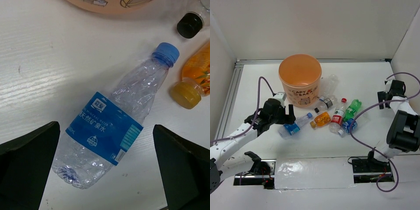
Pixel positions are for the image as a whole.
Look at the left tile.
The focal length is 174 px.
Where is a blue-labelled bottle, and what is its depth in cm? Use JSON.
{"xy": [105, 127], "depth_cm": 21.2}
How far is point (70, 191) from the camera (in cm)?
24.7
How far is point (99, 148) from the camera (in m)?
0.206
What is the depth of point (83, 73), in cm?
23.4
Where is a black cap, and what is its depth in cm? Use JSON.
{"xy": [190, 24], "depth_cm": 22.7}
